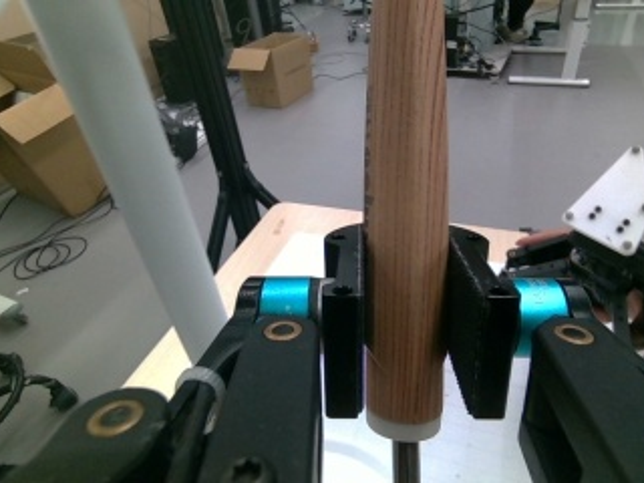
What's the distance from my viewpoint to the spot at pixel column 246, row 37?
3.15 m
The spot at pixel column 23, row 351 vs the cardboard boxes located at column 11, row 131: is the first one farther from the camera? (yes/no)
no
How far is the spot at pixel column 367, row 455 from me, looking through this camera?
0.40 m
